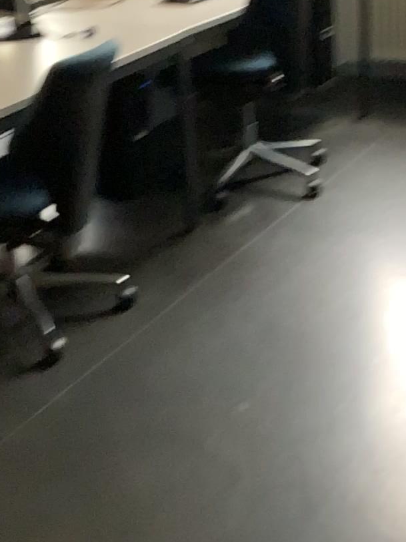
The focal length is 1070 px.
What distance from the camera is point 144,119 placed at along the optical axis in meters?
3.83

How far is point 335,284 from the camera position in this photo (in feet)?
11.0

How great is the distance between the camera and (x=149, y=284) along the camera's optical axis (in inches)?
136

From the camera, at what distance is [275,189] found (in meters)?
4.12

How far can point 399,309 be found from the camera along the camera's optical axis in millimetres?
3179

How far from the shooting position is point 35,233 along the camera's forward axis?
3.12m

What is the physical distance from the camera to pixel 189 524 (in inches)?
91.5

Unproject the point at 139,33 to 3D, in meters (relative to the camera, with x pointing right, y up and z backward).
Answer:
(-0.20, 0.74, -3.36)

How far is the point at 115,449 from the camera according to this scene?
261 centimetres

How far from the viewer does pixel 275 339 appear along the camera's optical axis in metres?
3.07
